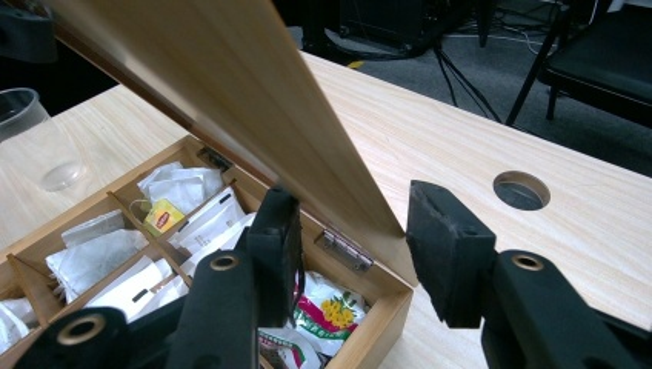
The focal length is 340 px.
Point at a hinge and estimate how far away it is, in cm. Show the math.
Pixel: (335, 243)
Endpoints: (322, 234), (370, 268)
Size in pixels = sqrt((370 - 322)^2 + (268 - 234)^2) = 59 px
True size ≈ 3.7 cm
Depth = focal length * true size / size in pixels = 340 * 3.7 / 59 = 21.3 cm
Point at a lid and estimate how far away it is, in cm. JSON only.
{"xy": [206, 56], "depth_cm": 4.1}
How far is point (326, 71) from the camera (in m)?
0.492
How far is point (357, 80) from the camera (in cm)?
46.9
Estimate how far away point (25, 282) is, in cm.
21.2
